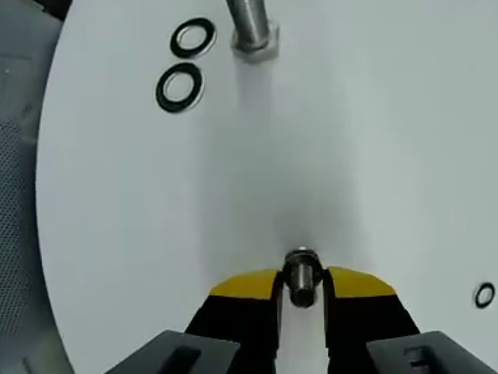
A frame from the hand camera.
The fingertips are 1.9 centimeters off the table.
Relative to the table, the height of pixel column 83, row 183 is 0.0 centimeters.
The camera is 15.6 centimeters above the table.
